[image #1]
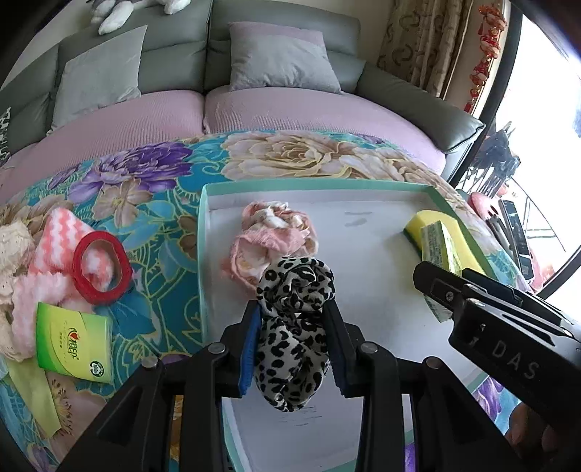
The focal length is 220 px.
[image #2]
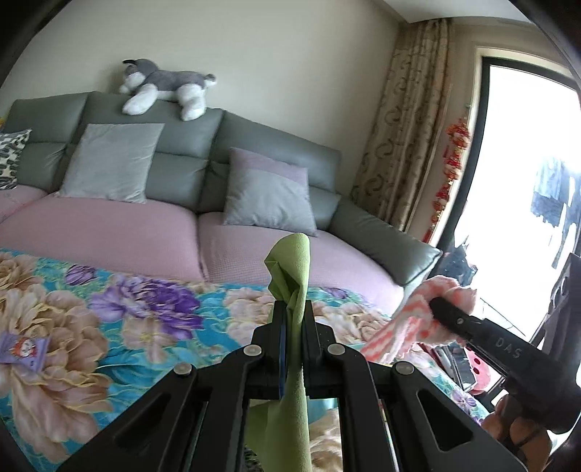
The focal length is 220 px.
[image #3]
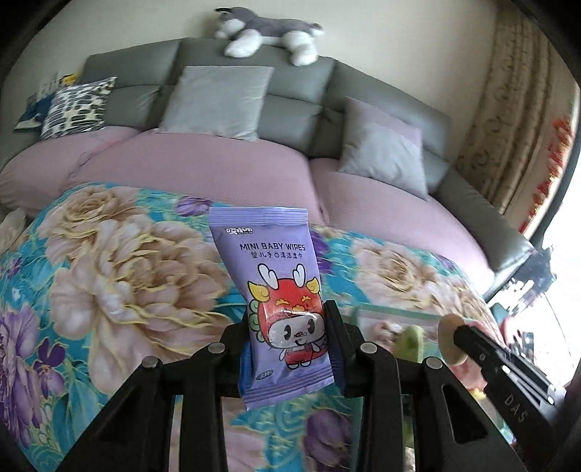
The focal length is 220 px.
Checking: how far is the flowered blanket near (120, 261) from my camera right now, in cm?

The flowered blanket near (120, 261) sits about 24.3 cm away.

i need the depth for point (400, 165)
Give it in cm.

I'd estimate 74.9 cm.

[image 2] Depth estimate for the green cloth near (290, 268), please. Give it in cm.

The camera is 12.3 cm from the green cloth near (290, 268).

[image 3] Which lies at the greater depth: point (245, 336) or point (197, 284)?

I'd go with point (197, 284).

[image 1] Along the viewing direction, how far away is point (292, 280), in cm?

Depth: 11.6 cm.

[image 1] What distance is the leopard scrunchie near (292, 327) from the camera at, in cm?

It's roughly 10.5 cm from the lens.

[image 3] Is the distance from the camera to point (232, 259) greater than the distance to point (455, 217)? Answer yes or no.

no

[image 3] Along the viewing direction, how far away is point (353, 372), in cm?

About 6.7 cm.

